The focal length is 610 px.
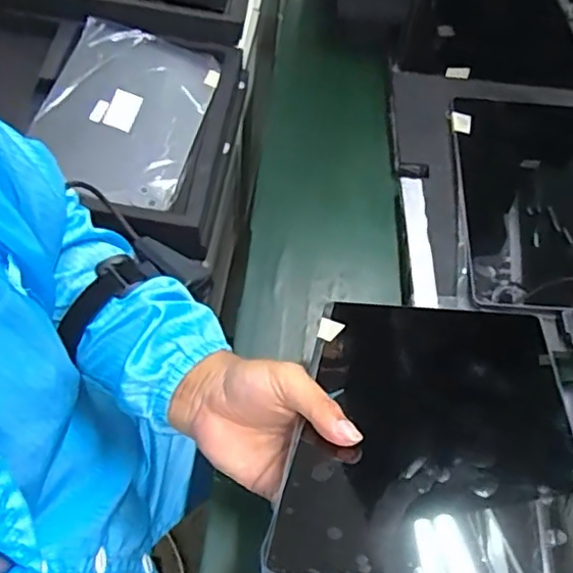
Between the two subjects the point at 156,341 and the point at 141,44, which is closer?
the point at 156,341

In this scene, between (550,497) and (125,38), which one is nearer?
(550,497)

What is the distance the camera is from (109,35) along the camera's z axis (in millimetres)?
774

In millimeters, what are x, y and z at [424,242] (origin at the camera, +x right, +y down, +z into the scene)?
(131, -39, 579)

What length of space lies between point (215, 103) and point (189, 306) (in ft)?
1.19

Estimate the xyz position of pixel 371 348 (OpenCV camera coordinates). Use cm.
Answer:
(6.2, 4.6, 43.5)

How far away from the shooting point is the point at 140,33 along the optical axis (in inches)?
30.67

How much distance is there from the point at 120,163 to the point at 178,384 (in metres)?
0.35

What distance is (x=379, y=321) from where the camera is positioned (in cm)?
46.4

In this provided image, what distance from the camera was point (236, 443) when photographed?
38.9 centimetres

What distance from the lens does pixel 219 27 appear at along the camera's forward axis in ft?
2.57

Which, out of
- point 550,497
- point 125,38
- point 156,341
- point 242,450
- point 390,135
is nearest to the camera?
point 550,497

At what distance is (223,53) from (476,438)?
60.7cm

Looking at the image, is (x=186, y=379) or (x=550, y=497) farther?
(x=186, y=379)

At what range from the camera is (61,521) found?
0.36 meters

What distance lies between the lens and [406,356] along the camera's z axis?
42.3 centimetres

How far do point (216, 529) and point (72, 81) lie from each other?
1.725 feet

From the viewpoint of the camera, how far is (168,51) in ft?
2.56

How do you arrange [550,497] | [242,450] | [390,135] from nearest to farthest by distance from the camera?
[550,497], [242,450], [390,135]

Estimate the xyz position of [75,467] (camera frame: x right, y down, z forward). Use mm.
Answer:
(-139, 120, 394)

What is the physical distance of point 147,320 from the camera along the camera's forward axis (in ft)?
1.40

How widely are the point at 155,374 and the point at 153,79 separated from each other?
0.45 m

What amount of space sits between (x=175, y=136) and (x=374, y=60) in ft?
0.82
